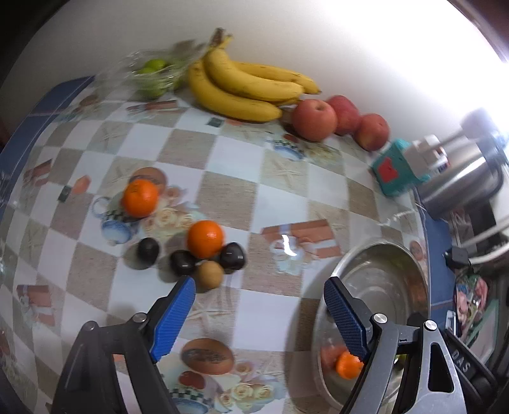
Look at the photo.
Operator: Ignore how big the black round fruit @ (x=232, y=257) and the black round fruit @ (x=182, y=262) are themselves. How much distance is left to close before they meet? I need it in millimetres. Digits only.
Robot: 21
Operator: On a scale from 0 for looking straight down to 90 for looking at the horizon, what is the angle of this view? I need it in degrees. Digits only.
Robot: 28
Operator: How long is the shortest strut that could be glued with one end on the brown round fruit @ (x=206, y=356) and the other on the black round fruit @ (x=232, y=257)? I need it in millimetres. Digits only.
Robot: 71
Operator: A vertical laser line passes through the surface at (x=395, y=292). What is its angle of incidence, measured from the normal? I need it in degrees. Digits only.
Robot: 6
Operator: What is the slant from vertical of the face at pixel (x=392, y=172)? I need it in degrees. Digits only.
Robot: 2
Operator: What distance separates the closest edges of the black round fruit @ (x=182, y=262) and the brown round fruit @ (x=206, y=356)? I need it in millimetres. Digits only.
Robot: 63
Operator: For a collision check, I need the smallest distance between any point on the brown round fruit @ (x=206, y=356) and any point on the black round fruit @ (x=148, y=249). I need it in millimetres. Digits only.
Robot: 81
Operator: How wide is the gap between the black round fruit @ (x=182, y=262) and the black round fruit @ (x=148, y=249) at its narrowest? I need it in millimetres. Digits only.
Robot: 12
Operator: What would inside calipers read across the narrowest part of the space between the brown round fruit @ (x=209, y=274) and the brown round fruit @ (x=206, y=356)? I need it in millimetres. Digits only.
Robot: 50
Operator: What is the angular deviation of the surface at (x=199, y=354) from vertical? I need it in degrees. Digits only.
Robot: 89
